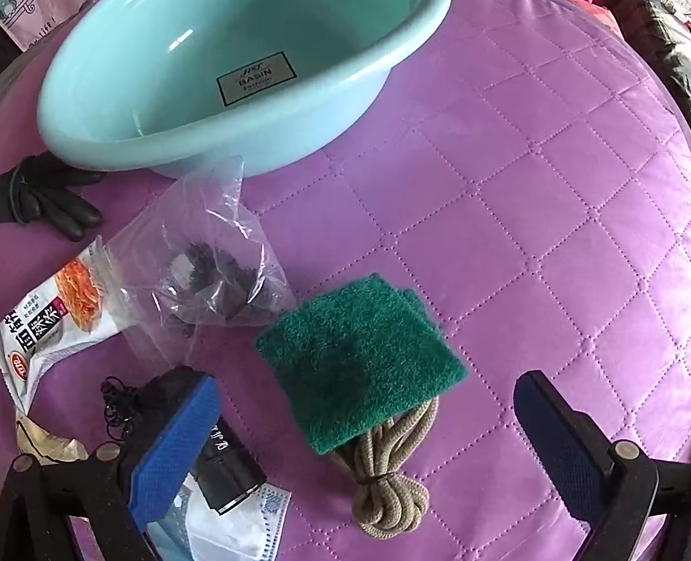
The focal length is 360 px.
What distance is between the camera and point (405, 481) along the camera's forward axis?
0.145 meters

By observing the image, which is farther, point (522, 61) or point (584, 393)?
point (522, 61)

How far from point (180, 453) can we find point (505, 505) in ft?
0.539

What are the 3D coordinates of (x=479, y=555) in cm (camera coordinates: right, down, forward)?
(7.0, 15.4, 14.6)

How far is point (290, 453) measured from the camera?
173 millimetres

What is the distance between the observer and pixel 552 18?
24.4cm

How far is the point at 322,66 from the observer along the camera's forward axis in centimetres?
23.7

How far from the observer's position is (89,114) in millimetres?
174

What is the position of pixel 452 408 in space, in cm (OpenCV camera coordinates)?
(5.4, 6.6, 17.0)

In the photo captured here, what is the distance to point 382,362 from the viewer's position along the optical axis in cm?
14.7

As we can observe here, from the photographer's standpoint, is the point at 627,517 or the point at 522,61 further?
the point at 522,61

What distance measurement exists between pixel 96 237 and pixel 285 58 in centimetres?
19.7

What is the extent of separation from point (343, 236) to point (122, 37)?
250 mm

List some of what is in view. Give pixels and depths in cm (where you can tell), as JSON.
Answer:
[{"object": "teal basin", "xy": [236, 40], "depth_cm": 25.2}, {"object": "purple quilt", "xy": [552, 244], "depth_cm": 18.6}, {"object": "clear zip bag", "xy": [202, 251]}, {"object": "black cord", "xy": [116, 406]}]

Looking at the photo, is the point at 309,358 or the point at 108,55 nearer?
the point at 309,358

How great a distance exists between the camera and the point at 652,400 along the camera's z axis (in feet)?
0.499

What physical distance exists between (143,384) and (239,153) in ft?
0.487

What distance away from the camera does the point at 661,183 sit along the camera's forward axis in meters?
0.186
